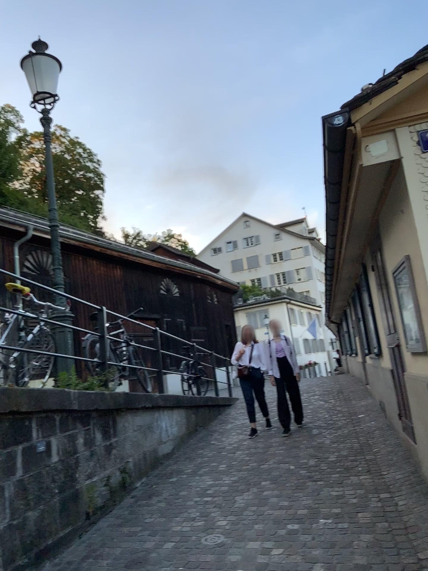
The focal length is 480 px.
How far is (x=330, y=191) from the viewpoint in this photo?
428 cm

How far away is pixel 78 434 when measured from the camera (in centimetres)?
435

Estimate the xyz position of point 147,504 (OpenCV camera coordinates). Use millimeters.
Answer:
(-643, 2193, 4645)

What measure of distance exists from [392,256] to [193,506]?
289 centimetres

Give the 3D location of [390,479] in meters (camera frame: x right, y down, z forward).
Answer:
(1.66, 1.88, 4.46)

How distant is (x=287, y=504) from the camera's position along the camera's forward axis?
4195 millimetres

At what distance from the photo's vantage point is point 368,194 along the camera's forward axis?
3.89 m

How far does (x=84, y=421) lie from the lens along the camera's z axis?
14.7 ft

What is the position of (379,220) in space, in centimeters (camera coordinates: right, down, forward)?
(150, -53, 429)

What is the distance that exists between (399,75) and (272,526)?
343cm

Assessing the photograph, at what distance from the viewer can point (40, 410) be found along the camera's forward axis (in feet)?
12.4

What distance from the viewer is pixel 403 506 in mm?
3842

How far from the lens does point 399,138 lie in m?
3.31

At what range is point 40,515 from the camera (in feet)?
12.0
